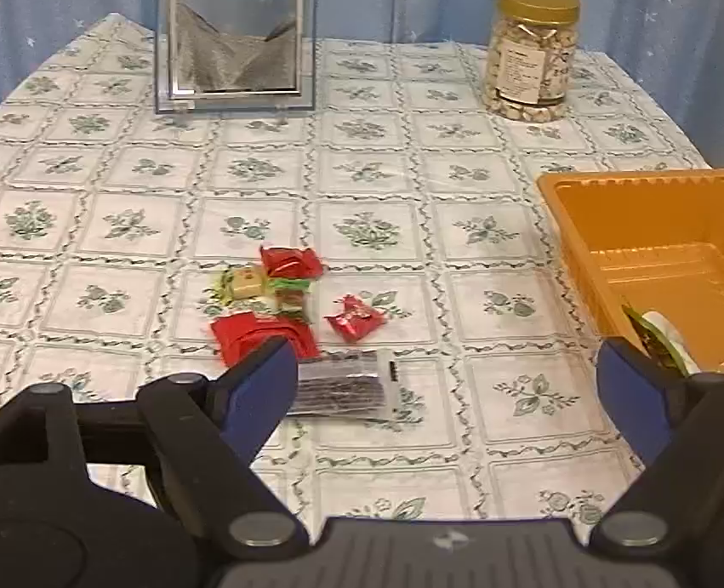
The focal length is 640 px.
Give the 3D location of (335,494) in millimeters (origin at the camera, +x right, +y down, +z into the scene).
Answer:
(-17, 114, 348)

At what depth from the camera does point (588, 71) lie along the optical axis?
31.29 inches

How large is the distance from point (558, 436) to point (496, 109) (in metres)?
0.431

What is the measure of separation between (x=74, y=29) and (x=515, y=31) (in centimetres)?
67.0

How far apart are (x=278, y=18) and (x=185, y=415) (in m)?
0.605

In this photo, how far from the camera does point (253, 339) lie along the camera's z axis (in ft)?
1.306

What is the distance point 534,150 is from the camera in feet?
2.059

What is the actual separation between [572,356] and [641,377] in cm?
32.7

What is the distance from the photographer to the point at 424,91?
2.378 ft

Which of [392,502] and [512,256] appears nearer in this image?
[392,502]

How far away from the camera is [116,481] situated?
0.332 metres

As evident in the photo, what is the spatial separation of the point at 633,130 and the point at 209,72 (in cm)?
48.0

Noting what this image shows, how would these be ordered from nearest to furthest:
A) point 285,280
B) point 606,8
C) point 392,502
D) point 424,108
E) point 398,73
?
1. point 392,502
2. point 285,280
3. point 424,108
4. point 398,73
5. point 606,8

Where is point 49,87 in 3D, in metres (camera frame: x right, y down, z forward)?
(-0.391, -0.234, 0.685)

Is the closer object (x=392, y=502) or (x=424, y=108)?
(x=392, y=502)

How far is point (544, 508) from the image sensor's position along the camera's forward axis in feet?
1.113

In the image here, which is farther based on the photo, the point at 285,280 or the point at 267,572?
the point at 285,280

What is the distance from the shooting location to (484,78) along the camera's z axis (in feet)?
2.504

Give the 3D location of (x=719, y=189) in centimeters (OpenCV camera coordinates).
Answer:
(31.5, -8.5, 49.5)

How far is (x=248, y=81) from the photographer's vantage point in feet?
2.076

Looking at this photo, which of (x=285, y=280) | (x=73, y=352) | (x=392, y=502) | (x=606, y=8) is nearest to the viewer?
(x=392, y=502)

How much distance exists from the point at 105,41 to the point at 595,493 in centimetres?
79.3

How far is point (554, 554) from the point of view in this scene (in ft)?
0.197
